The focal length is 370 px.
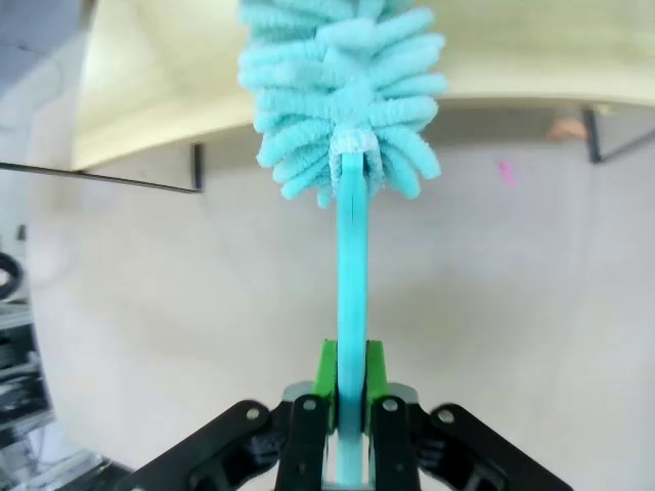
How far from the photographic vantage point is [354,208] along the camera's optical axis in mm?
121

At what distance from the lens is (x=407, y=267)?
31.9 centimetres

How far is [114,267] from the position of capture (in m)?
0.422

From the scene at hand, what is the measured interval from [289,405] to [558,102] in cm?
17.5

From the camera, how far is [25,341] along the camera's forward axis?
57.72 inches

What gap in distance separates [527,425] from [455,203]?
0.732 feet

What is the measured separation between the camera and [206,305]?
1.250 feet

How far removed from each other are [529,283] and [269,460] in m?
0.272

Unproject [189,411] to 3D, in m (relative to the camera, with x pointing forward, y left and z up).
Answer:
(0.401, 0.166, -0.192)

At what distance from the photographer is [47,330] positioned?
0.487 meters

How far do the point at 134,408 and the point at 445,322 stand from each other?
41.8 cm

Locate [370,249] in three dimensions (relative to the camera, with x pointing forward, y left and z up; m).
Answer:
(0.327, -0.039, 0.004)

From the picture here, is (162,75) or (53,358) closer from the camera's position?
(162,75)

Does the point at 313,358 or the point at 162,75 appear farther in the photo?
the point at 313,358

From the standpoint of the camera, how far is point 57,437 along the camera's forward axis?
4.999ft

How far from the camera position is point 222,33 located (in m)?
0.179

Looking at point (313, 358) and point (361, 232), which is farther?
point (313, 358)
